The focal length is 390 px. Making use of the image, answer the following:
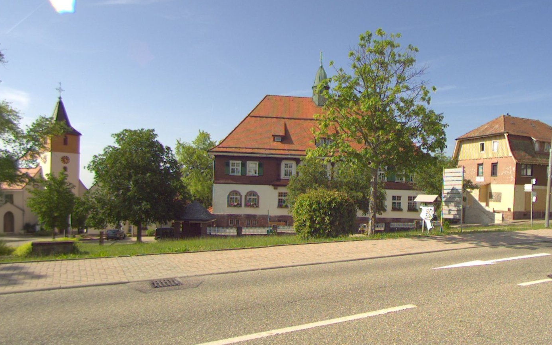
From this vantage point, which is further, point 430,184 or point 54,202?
point 54,202

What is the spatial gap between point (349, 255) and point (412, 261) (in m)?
1.47

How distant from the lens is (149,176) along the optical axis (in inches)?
1478

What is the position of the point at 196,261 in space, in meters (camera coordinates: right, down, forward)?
(-1.67, 1.80, 8.33)

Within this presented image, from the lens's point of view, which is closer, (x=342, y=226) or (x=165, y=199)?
(x=342, y=226)

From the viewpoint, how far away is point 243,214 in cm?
4855

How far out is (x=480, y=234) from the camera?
1411cm

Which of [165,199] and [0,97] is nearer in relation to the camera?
[0,97]

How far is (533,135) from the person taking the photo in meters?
49.3

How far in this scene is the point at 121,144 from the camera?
38.0 metres

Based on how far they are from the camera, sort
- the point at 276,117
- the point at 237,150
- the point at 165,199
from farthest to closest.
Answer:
the point at 276,117, the point at 237,150, the point at 165,199

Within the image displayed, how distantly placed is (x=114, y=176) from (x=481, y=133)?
150 ft

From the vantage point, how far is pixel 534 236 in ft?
45.7

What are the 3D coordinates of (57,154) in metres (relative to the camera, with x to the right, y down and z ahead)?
(-41.09, -3.11, 78.06)

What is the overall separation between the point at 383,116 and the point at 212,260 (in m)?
8.91

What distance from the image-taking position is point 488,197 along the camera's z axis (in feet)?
168

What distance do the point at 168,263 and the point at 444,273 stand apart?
5457 mm

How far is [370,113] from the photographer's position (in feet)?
43.2

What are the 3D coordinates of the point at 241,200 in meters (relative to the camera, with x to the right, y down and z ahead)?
(-4.15, 3.31, 48.67)

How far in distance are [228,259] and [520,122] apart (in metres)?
57.5

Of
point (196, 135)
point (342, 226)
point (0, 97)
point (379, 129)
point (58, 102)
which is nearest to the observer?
point (379, 129)

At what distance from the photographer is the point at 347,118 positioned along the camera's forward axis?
13.2 m

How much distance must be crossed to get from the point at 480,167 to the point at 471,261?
166 feet
